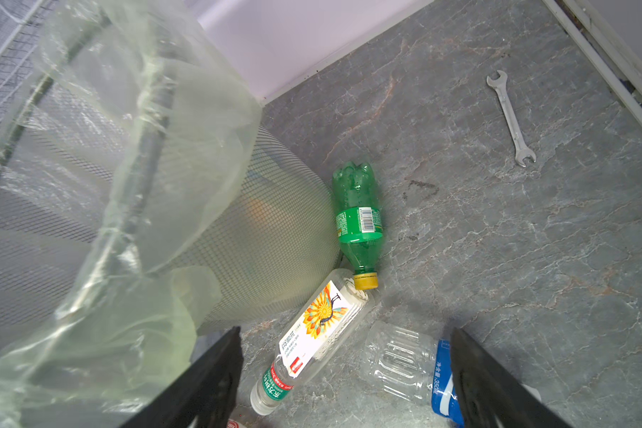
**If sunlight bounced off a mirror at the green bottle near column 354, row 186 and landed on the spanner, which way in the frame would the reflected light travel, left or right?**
right

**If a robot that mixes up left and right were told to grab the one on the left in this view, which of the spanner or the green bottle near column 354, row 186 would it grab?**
the spanner

